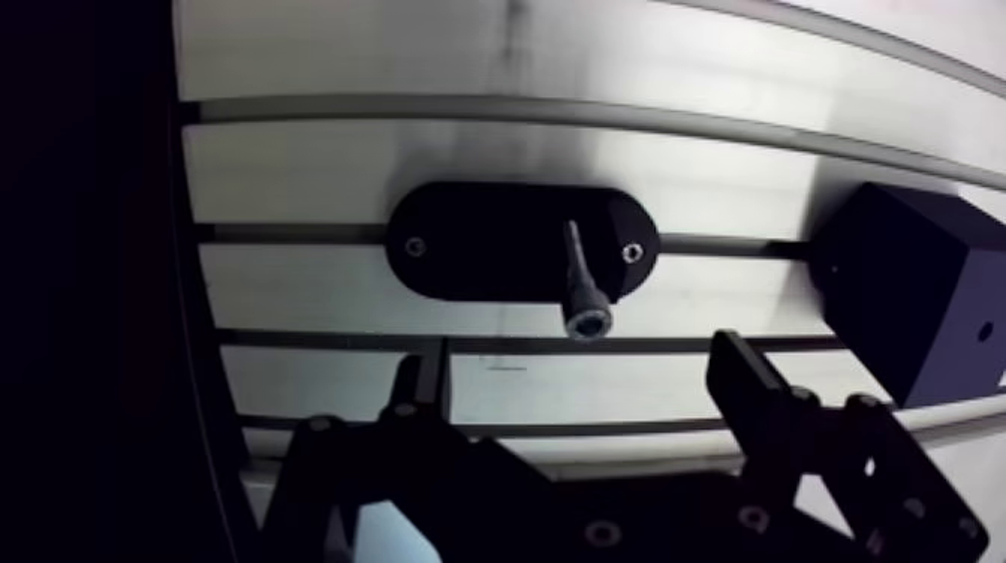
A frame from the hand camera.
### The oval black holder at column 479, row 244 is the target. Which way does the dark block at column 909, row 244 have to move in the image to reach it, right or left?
left

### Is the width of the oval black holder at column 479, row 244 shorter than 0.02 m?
no

